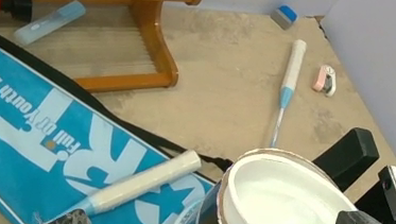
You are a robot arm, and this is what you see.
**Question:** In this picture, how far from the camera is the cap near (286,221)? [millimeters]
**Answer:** About 179 millimeters.

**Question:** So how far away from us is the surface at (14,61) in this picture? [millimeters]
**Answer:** Depth: 596 millimeters.

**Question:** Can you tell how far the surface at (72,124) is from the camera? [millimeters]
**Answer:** Somewhere near 595 millimeters.

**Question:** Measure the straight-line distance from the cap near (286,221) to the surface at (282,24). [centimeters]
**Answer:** It comes to 83.2 centimeters.

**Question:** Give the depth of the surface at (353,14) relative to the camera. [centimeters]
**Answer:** I'd estimate 100.7 centimeters.

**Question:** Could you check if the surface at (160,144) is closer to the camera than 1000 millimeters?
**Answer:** yes

